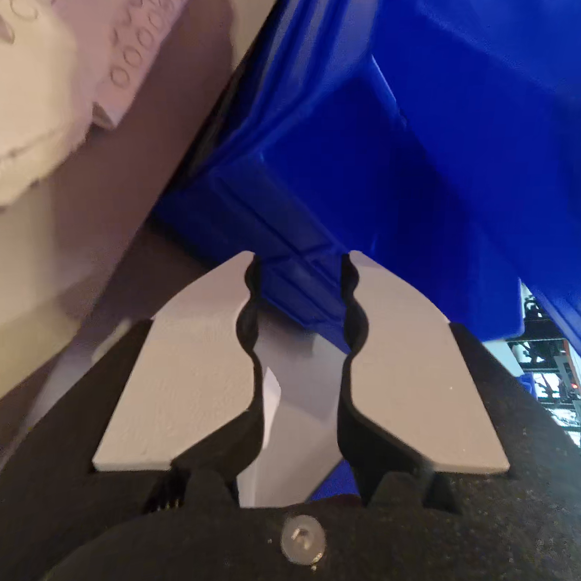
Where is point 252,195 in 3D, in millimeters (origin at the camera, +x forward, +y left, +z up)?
(165, 17, 43)

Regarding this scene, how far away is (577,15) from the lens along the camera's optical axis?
7.9cm

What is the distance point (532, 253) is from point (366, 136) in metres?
0.100

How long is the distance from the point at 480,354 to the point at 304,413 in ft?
0.782

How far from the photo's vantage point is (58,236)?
11.9cm

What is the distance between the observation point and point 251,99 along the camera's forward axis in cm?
17.3

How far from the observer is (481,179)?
16.9cm

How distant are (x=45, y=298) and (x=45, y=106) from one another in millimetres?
55

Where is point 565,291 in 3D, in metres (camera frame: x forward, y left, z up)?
(0.157, -0.119, 0.000)

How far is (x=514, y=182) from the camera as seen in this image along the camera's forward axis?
0.433 feet

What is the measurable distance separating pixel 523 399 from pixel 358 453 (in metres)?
0.035

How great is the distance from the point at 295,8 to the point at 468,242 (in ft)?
0.659

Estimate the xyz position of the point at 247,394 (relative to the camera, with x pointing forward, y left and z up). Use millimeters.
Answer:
(75, 9, -21)

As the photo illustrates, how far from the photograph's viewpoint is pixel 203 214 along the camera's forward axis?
0.619 ft

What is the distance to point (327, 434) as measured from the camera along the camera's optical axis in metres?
0.324

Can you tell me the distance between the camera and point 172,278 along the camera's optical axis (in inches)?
8.89

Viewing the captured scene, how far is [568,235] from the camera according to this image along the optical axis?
0.118m
